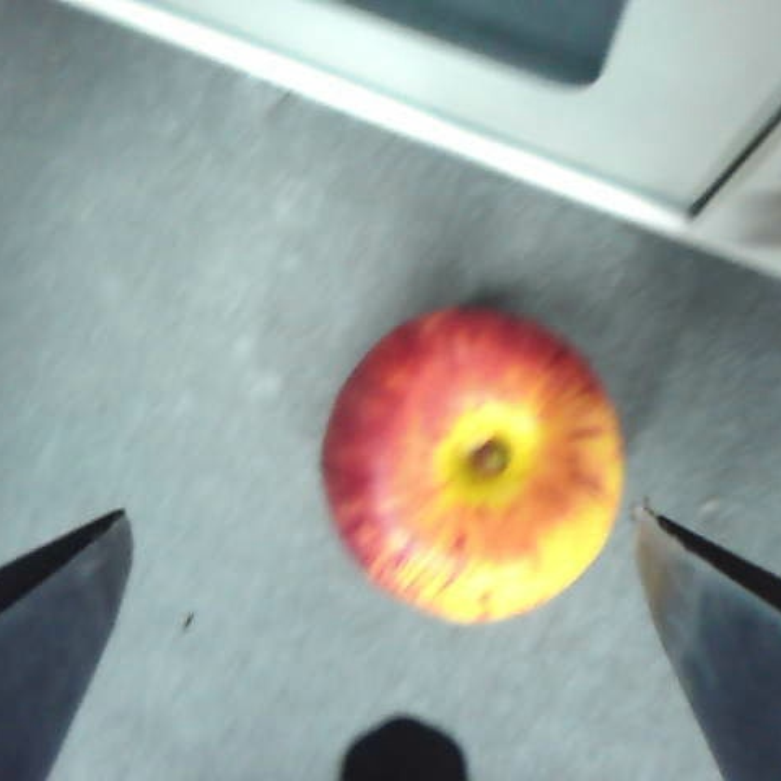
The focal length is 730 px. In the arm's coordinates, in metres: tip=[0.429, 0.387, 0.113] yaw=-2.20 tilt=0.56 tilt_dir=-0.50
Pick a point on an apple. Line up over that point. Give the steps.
Apple: pixel (474, 464)
Going straight down, the gripper lands at: (401, 529)
Error right in the image ≈ 0.016 m
Error up in the image ≈ 0.014 m
Image right, in the arm's axes = (cos(yaw), sin(yaw)) = (cos(-2.20), sin(-2.20)) = (-0.589, -0.808)
Image up, in the arm's axes = (-sin(yaw), cos(yaw)) = (0.808, -0.589)
Move = error right × image right + error up × image up = 0.016 × (-0.589, -0.808) + 0.014 × (0.808, -0.589) = (0.002, -0.021) m
New position = tip + move = (0.429, 0.387) + (0.002, -0.021) = (0.431, 0.366) m
Length of the move = √(0.002² + (-0.021)²) = 0.021 m
Lined up before the move (within 0.02 m)? 0.021 ≥ 0.02, so no
